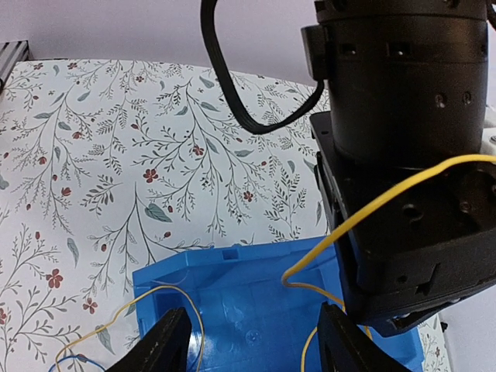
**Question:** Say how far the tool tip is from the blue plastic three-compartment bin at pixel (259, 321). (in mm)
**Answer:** 191 millimetres

